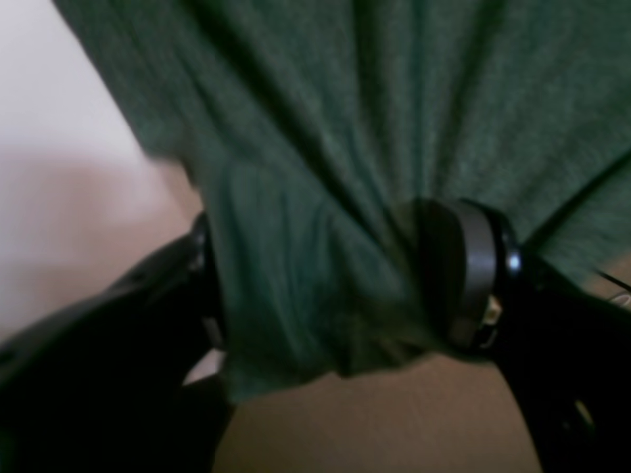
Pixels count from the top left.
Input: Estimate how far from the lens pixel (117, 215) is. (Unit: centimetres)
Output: 15.2
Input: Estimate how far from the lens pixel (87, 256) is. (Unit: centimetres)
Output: 16.3
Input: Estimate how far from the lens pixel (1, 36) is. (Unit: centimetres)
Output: 12.8
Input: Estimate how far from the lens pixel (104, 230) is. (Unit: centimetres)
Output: 15.6
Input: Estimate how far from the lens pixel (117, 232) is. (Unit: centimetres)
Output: 15.6
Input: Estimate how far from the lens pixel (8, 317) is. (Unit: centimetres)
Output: 18.6
